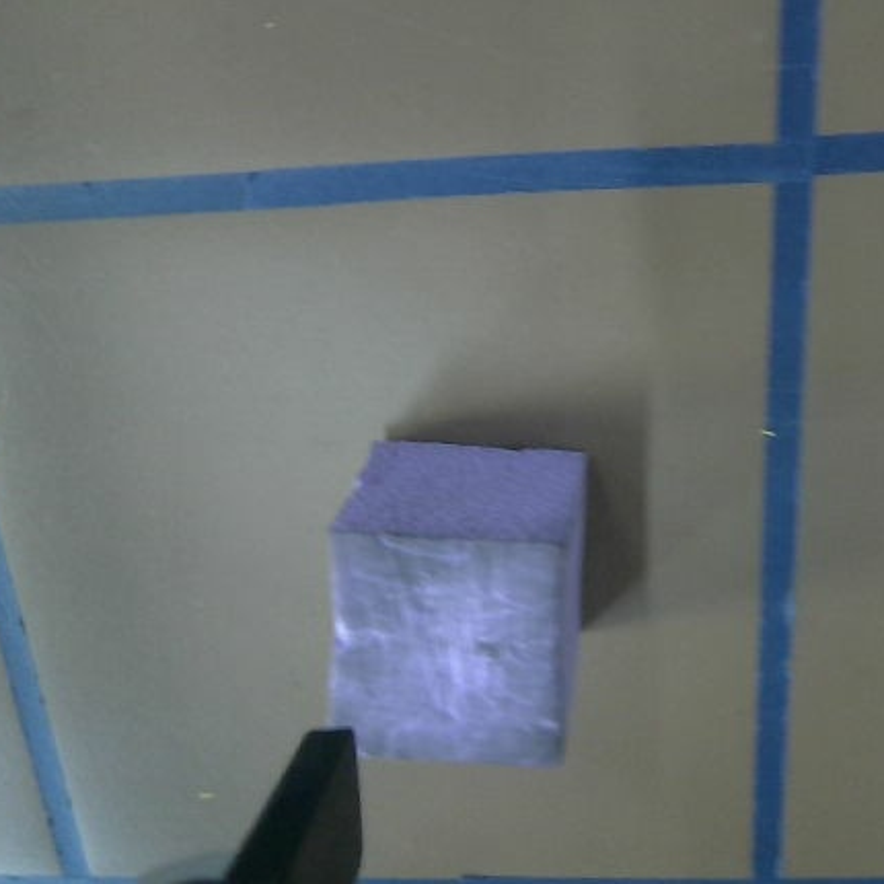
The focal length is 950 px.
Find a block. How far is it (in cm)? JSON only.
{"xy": [459, 607], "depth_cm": 22.4}
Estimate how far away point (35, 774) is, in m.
0.320
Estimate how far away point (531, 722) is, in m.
0.232
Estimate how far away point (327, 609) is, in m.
0.293
